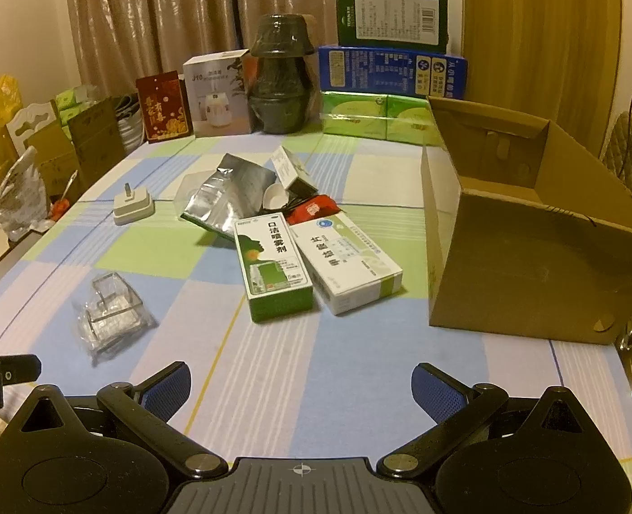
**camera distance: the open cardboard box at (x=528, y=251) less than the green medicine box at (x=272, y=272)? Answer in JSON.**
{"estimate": true}

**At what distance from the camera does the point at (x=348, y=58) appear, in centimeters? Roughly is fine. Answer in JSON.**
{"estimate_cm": 54}

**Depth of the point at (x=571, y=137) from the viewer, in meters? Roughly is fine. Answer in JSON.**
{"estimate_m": 0.34}

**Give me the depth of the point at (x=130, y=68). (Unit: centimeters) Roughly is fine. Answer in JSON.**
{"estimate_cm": 141}

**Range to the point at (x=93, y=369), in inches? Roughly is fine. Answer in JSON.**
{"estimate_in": 9}

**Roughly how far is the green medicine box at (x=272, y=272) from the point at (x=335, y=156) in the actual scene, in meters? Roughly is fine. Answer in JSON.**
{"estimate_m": 0.34}

